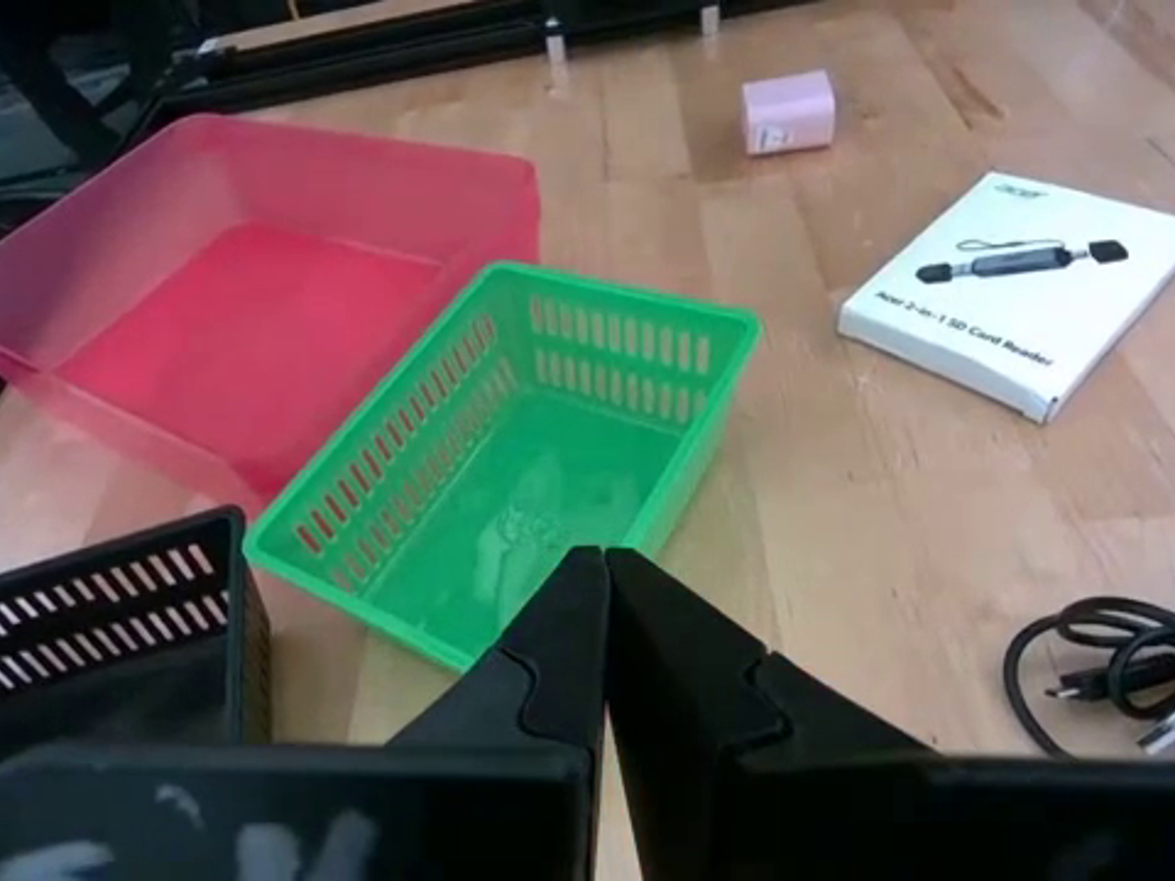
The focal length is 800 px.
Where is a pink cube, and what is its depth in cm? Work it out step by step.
Position in the image: (787, 106)
Edge pixels: (745, 119), (832, 106)
Apparent span = √((832 - 745)² + (119 - 106)²) = 88 px
Real span ≈ 4.4 cm
Depth = focal length · real span / apparent span = 800 · 4.4 / 88 = 40.0 cm
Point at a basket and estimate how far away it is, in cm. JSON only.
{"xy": [520, 451], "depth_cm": 32.3}
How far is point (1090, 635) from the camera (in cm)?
22.4
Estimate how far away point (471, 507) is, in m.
0.31
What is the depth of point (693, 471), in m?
0.26
